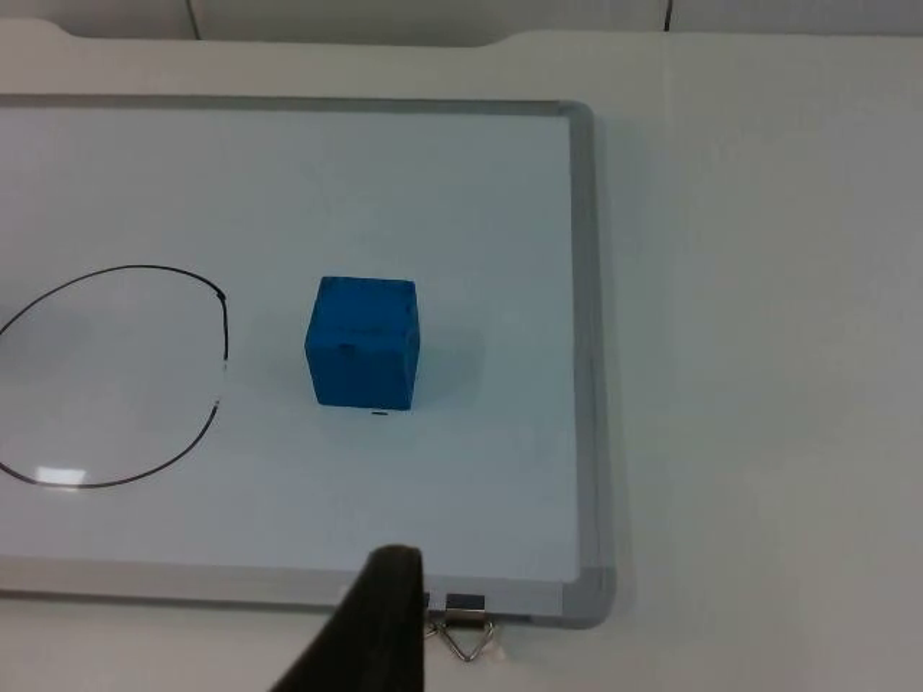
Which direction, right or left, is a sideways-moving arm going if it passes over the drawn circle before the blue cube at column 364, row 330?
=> right
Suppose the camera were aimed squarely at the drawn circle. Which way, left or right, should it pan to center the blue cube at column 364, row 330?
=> right
